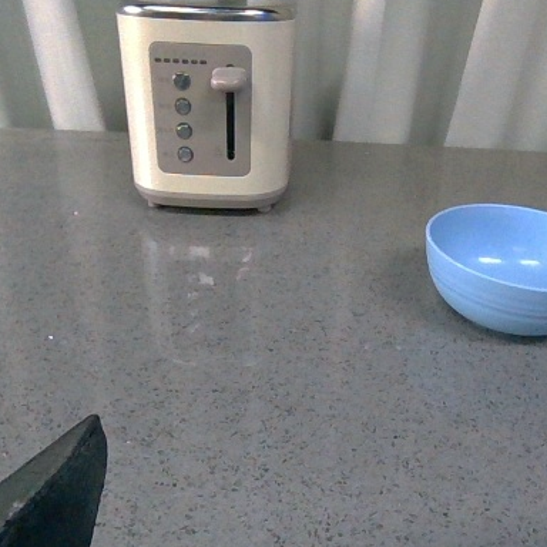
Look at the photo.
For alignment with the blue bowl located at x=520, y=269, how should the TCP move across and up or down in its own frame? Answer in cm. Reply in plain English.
Shift 17.6 cm right and 12.0 cm down.

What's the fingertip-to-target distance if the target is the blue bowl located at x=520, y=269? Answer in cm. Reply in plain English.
Around 38.7 cm, I'd say.

